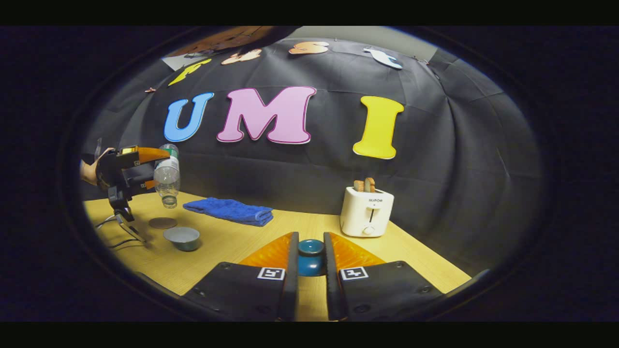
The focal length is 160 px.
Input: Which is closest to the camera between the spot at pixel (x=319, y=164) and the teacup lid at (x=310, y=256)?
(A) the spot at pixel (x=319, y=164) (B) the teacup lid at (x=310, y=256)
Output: (B)
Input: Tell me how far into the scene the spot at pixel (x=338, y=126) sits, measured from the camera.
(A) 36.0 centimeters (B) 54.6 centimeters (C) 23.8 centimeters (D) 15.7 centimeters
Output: (B)
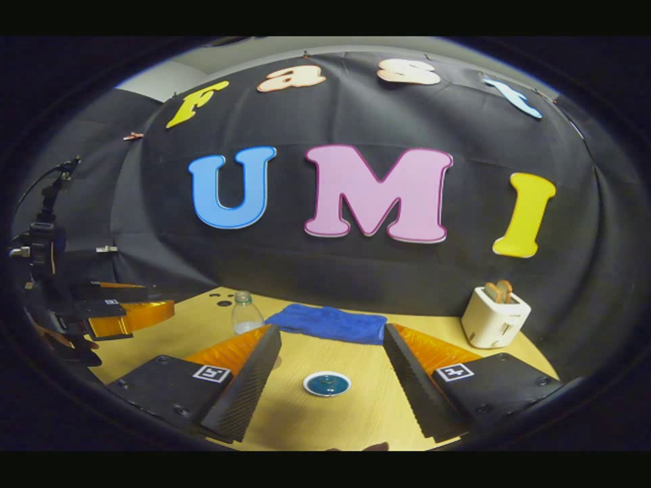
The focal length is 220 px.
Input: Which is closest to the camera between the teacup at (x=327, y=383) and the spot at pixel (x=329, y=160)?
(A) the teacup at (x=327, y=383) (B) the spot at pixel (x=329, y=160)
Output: (A)
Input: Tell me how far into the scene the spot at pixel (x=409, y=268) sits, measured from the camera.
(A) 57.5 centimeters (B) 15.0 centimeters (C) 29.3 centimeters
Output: (A)
